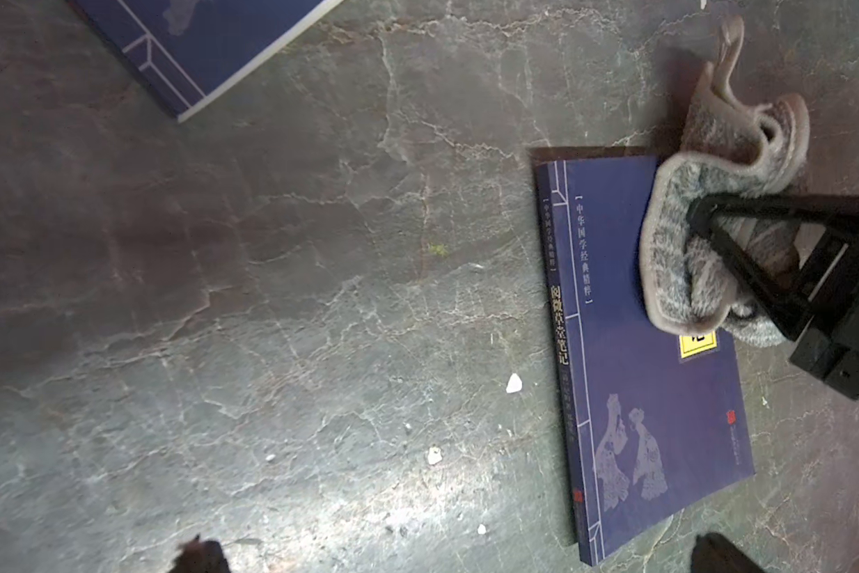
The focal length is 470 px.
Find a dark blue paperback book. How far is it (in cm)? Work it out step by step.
Position in the image: (651, 400)
Edge pixels: (623, 149), (666, 518)
Size in pixels = √((666 − 623)² + (518 − 149)²) = 371 px
Physical size ≈ 19.1 cm
Distance = focal length × physical size ÷ size in pixels = 470 × 19.1 ÷ 371 = 24.2 cm
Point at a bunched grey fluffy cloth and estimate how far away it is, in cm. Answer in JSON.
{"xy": [673, 263], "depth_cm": 25.2}
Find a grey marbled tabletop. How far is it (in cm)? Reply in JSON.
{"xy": [231, 315], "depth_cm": 16.1}
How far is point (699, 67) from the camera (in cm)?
28.1
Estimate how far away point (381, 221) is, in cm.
18.6
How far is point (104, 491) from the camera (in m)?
0.145
